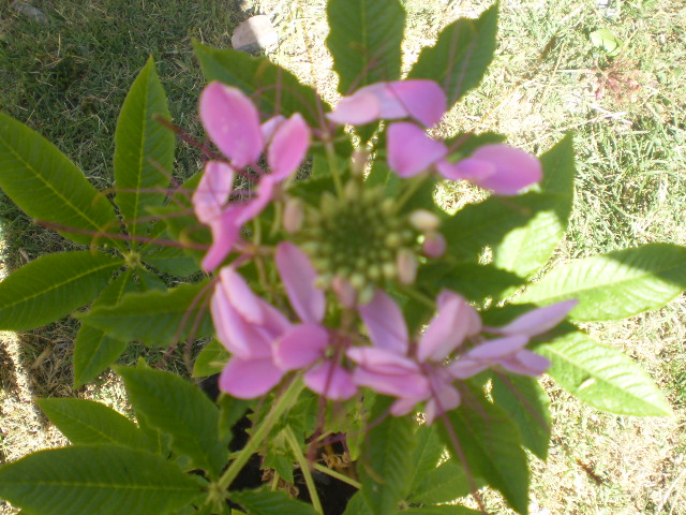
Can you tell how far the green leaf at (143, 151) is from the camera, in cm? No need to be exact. 42
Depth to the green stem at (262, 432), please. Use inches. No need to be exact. 14
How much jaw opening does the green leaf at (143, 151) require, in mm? 25
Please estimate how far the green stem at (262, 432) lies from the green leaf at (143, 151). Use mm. 140
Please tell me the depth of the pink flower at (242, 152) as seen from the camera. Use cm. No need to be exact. 30
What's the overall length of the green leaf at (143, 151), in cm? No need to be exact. 8
